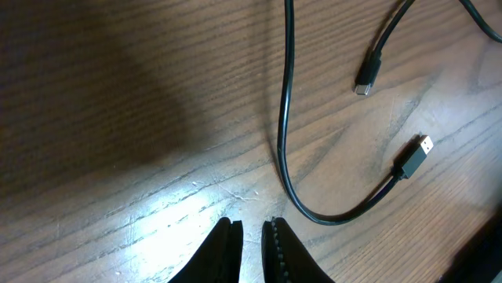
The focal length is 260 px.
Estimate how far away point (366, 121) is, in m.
0.185
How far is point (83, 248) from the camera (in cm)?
11.8
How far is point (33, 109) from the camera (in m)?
0.104
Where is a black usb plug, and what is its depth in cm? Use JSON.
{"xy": [416, 152], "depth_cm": 20.5}
